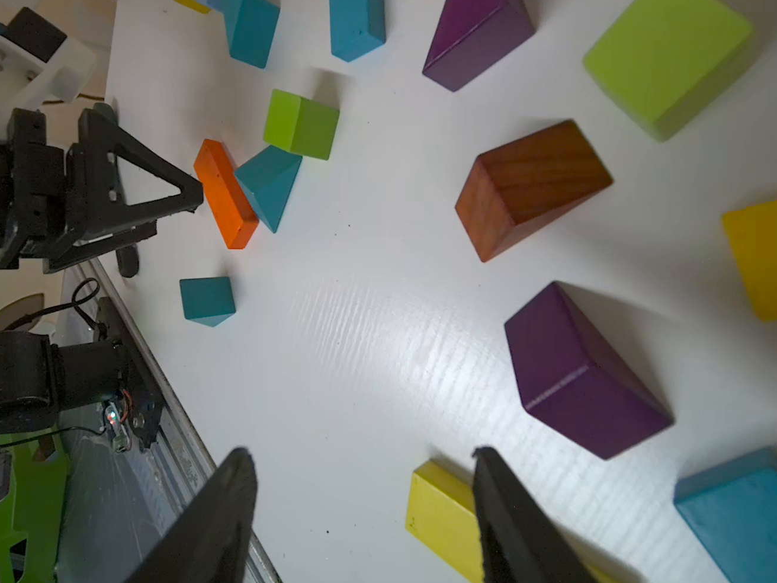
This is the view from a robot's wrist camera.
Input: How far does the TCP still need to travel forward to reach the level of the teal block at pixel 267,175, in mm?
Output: Around 186mm forward.
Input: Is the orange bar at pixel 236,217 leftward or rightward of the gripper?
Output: For the orange bar at pixel 236,217, it's left.
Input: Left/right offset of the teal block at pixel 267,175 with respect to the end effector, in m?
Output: About 0.060m left.
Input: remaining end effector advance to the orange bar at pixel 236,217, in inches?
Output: 8.2in more.
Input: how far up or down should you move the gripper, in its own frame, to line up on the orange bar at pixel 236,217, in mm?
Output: The gripper should go 25mm down.
